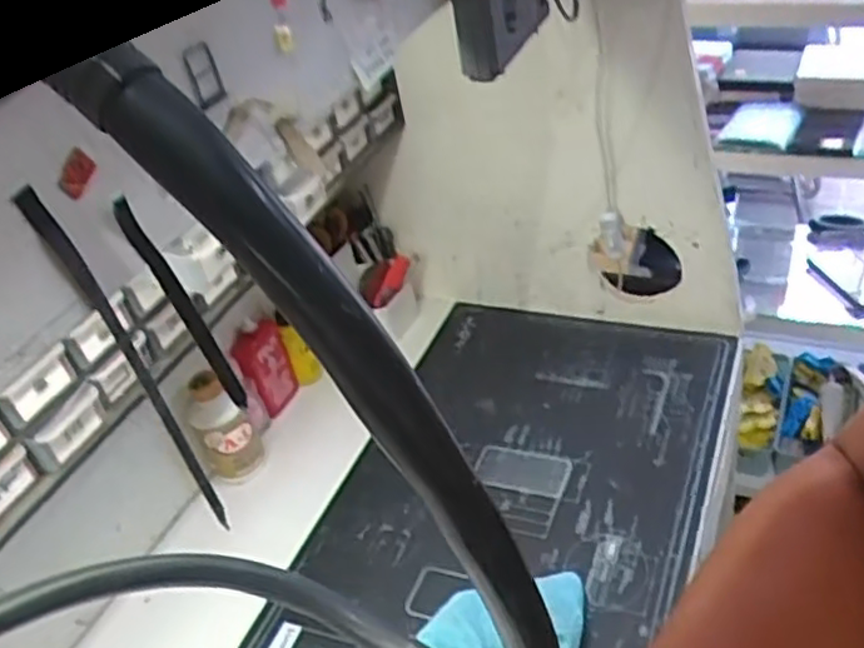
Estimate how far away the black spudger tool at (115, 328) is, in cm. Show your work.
Opposite edges: (17, 192), (226, 517)
Physical size across the view ~ 15.3 cm
Size in pixels = sqrt((226 - 17)**2 + (517 - 192)**2) = 386 px
Focal length ~ 810 px
Distance = focal length * physical size / size in pixels = 810 * 15.3 / 386 = 32.1 cm
